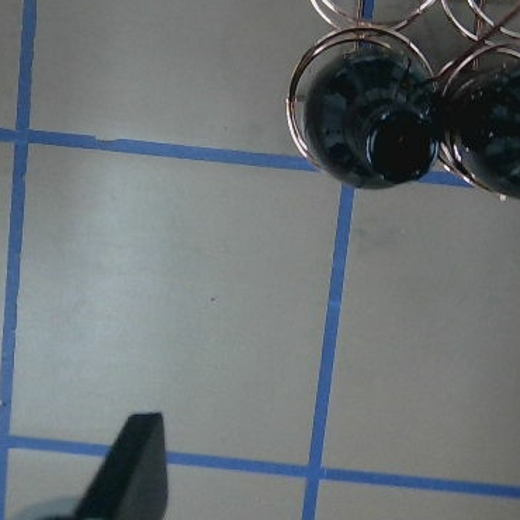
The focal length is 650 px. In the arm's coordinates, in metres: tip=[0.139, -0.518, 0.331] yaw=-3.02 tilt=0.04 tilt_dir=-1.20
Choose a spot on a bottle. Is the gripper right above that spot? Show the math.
Bottle: at (371, 125)
Where the gripper would land: (333, 237)
Error right in the image ≈ 0.010 m
Error up in the image ≈ 0.075 m
Image right, in the arm's axes = (cos(yaw), sin(yaw)) = (cos(-3.02), sin(-3.02)) = (-0.993, -0.121)
Image up, in the arm's axes = (-sin(yaw), cos(yaw)) = (0.121, -0.993)
Move = error right · image right + error up · image up = 0.010 · (-0.993, -0.121) + 0.075 · (0.121, -0.993) = (-0.001, -0.076) m
New position = tip + move = (0.139, -0.518) + (-0.001, -0.076) = (0.138, -0.594) m
Length of the move = √((-0.001)² + (-0.076)²) = 0.076 m
Lined up (within 0.02 m)? 0.076 ≥ 0.02, so no
